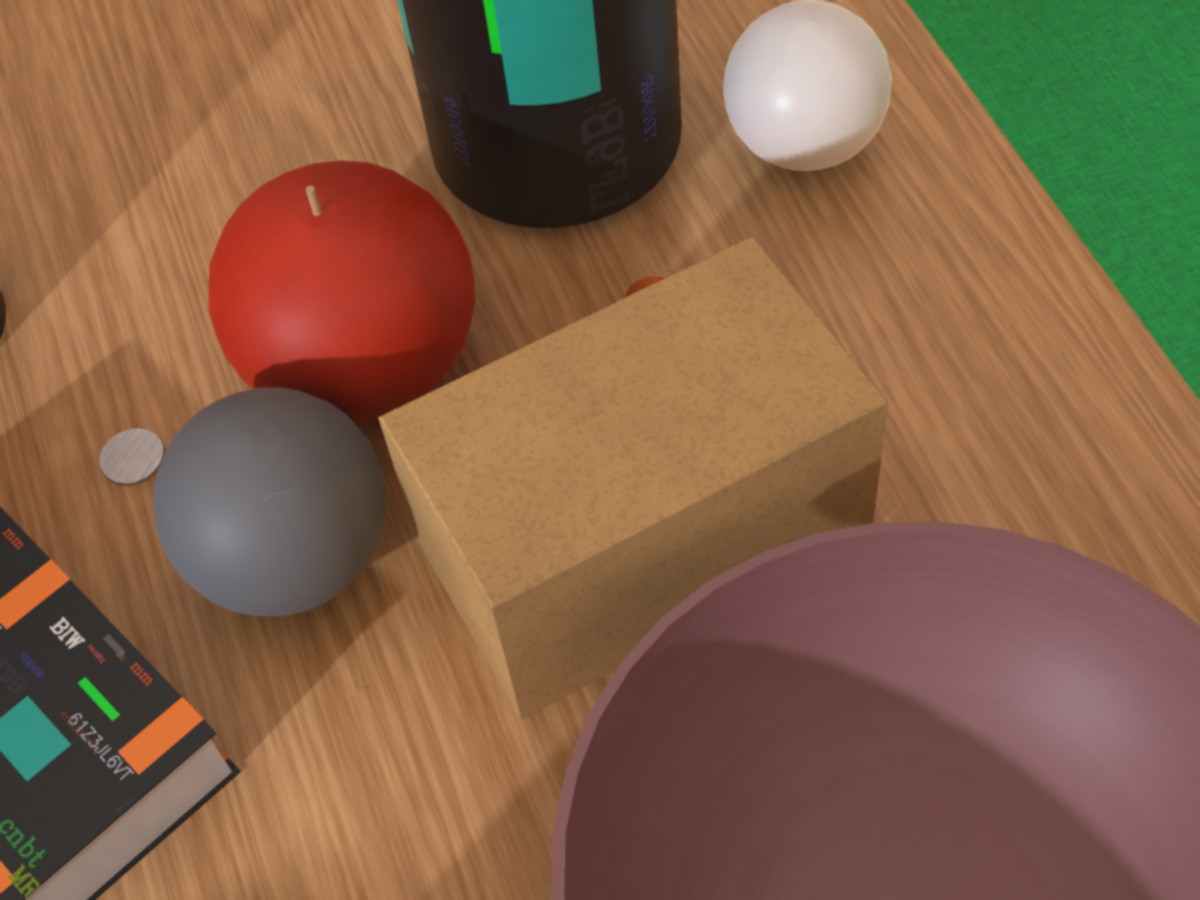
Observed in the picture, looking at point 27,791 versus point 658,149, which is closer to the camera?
point 27,791

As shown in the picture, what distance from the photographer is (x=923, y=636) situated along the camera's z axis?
465 millimetres

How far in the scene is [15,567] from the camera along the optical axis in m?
0.497

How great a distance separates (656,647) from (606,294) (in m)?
0.171

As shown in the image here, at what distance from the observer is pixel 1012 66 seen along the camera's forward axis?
1.742m

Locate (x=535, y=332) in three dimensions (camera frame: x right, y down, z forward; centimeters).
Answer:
(-2.1, -3.9, 56.6)

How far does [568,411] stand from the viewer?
46.1 centimetres

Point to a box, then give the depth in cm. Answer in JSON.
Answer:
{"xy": [634, 465], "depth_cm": 45.1}

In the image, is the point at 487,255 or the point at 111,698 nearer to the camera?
the point at 111,698

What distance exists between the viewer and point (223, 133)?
0.626 meters

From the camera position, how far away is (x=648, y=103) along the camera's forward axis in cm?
55.5

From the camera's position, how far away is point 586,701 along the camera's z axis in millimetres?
492

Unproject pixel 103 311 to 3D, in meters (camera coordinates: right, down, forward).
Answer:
(-0.170, -0.047, 0.584)

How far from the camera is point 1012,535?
44.3 cm

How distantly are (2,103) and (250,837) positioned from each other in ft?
1.043

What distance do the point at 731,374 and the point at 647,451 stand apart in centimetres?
3.3

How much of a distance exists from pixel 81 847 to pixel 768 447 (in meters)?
0.210

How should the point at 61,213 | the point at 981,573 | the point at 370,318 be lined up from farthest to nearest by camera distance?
the point at 61,213
the point at 370,318
the point at 981,573
